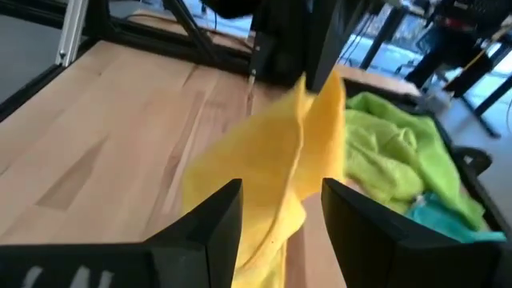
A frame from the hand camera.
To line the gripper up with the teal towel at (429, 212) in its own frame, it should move 24.2 centimeters right and 17.5 centimeters down.
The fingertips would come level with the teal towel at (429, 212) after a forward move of 23.0 centimeters.
